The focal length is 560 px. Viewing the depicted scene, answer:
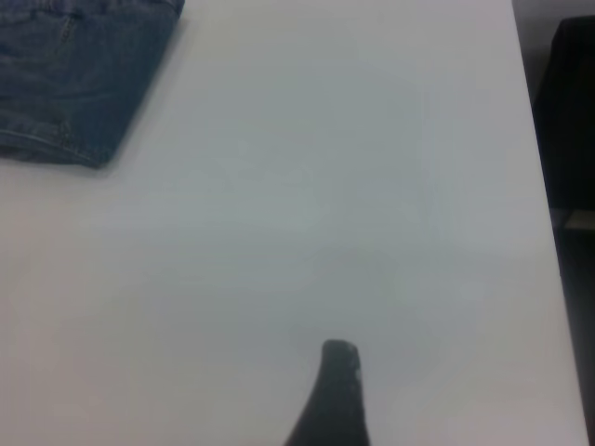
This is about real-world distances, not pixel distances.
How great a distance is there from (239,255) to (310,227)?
0.065 meters

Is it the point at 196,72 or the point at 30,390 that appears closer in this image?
the point at 30,390

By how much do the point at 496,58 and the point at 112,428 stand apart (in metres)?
0.497

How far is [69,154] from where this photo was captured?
1.670ft

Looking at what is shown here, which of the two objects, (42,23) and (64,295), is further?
(42,23)

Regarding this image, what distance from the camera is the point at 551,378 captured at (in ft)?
1.322

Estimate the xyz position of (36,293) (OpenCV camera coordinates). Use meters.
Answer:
(-0.200, 0.051, 0.445)

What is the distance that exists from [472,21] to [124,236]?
1.418 ft

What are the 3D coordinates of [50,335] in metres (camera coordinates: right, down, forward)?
(-0.180, 0.081, 0.426)

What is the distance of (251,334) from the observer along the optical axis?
424 mm

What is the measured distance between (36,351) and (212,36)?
36.7cm

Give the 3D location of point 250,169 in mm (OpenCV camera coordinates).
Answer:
(-38, -53, 510)

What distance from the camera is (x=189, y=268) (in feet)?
1.495

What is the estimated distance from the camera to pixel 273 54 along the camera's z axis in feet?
1.948

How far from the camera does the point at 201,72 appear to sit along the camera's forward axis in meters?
0.579

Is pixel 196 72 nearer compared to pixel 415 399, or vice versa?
pixel 415 399

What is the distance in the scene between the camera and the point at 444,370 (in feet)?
1.336

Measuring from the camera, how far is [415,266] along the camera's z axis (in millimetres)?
454

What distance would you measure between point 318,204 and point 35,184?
9.86 inches

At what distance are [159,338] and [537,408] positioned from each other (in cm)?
27.2

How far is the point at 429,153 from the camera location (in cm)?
51.8
